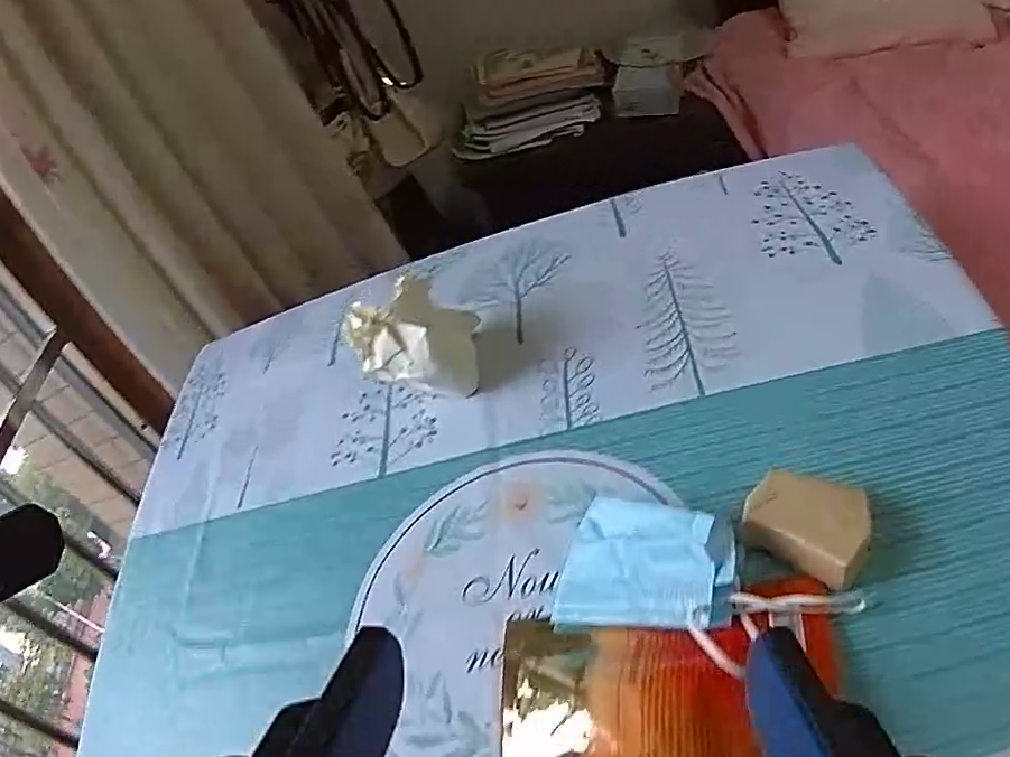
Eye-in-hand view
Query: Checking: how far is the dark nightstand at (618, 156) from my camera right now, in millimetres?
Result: Somewhere near 1022mm.
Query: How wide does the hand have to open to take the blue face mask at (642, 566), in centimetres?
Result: About 5.8cm, judging by the image.
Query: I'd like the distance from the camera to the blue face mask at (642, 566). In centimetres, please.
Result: Approximately 31.4cm.
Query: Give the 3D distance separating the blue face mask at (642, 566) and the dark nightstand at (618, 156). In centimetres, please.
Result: I get 88.8cm.
